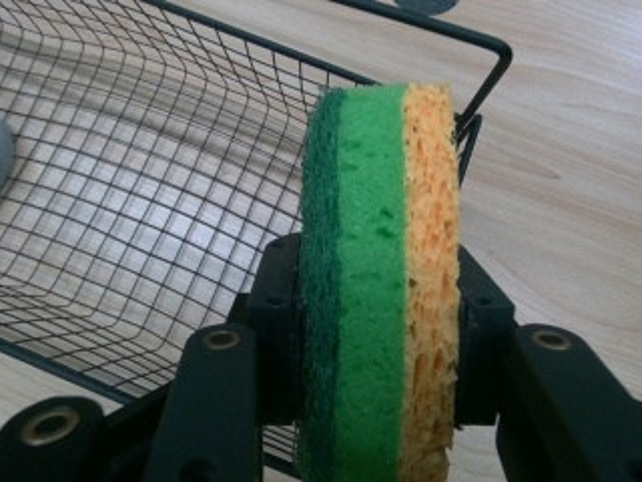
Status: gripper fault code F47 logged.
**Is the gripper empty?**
No, it is holding something between its jaws.

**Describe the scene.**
A black gripper holds a layered sponge in dark green, bright green and orange-yellow. Behind it is a dark wire mesh basket on a light wood-grain surface. Parts of grey objects show at the left and top edges.

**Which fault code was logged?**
Fault code F47

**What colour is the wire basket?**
The wire basket is dark, close to black.

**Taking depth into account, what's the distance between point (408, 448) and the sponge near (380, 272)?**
It's about 29 millimeters.

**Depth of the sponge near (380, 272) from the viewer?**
Approximately 70 millimeters.

